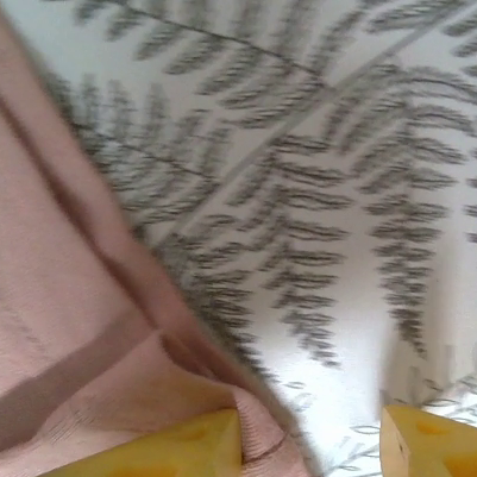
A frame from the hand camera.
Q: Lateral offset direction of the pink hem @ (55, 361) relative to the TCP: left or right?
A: Left.
